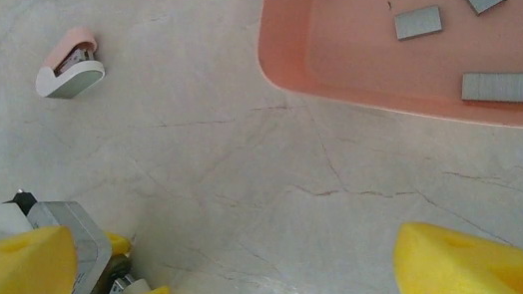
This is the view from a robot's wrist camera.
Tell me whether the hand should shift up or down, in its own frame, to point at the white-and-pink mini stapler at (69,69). down
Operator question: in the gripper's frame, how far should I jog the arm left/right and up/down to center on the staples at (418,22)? 9.0 centimetres right / 2.3 centimetres up
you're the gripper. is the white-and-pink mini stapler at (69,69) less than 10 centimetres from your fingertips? no
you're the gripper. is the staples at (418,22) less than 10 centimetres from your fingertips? no
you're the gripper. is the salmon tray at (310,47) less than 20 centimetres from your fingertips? yes
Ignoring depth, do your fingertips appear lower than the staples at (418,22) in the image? yes
